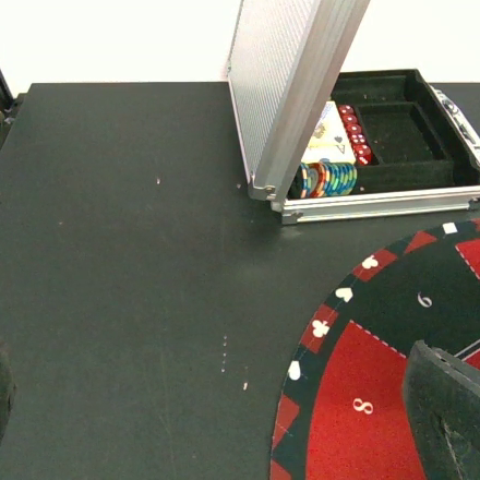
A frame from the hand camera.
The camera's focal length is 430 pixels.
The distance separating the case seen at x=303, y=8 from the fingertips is 0.252 meters.
